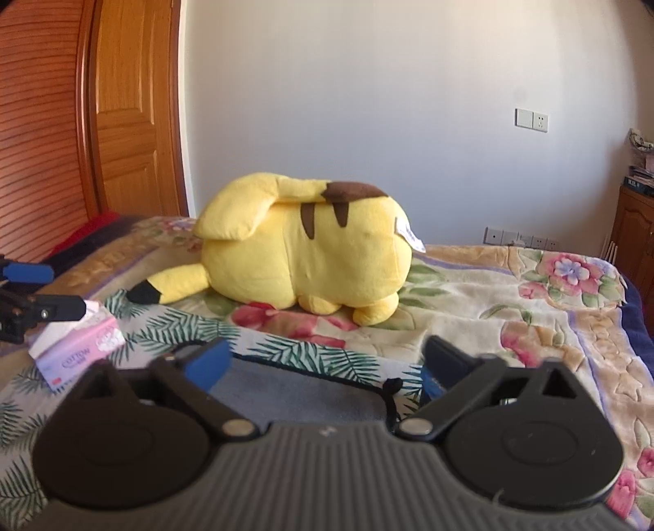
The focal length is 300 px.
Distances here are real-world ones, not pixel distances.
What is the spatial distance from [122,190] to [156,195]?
9.87 inches

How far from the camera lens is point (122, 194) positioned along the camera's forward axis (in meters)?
1.252

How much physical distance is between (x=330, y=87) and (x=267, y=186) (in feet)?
3.426

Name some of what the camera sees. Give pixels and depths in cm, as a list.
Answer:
- wooden door (135, 114): 120.0 cm
- pink-and-white tissue pack (78, 347): 29.7 cm

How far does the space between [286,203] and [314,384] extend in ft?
0.989

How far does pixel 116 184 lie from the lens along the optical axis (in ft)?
3.939

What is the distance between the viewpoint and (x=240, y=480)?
0.041 meters

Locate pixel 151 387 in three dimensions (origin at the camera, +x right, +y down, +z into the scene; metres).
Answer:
(-0.054, 0.036, 0.075)

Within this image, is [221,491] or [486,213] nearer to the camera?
[221,491]

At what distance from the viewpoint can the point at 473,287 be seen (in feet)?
1.820

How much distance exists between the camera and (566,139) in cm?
96.6

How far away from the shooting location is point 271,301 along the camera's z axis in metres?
0.495

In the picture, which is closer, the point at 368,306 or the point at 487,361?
the point at 487,361

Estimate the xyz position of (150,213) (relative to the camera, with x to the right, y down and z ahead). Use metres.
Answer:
(-1.004, -0.307, 1.475)

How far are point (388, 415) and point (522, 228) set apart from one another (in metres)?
1.321

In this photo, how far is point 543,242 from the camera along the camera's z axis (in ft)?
3.961

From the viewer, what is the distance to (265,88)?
132.2 cm

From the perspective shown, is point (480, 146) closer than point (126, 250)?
No
